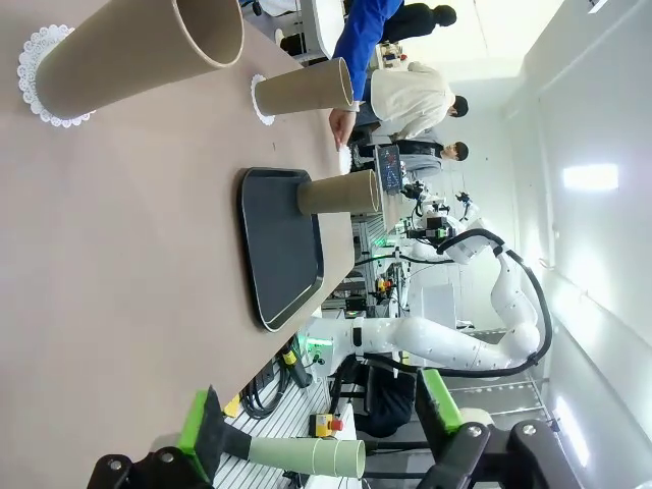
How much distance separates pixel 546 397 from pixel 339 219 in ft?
12.809

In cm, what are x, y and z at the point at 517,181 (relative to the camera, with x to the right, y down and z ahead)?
(247.9, -87.6, 428.3)

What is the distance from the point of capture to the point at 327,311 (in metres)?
2.678

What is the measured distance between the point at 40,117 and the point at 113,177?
0.096m

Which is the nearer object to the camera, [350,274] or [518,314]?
[518,314]

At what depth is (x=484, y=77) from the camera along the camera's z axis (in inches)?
148.64

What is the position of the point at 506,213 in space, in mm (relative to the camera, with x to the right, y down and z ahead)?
(2371, -473, 4415)

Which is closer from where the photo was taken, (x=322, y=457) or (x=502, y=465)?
(x=502, y=465)

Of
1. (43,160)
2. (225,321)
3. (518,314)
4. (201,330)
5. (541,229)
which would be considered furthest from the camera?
(541,229)

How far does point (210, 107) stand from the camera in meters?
0.460

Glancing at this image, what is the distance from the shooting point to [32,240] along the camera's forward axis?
212mm

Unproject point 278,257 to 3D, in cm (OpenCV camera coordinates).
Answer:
(-8.1, 1.3, 64.1)

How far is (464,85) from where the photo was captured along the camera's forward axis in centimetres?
391.1

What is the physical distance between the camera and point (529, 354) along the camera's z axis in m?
0.904

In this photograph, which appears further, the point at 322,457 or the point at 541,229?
the point at 541,229

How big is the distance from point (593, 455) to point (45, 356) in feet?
11.916

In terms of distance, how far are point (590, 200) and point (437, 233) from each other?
2377 mm

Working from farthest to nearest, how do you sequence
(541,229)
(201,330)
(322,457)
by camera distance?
(541,229), (322,457), (201,330)

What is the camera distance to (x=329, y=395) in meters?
1.310

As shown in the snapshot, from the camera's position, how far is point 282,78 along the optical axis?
23.28 inches

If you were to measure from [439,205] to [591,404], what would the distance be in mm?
2796

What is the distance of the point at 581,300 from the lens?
2.785 metres

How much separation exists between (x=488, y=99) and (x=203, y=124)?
459.4cm
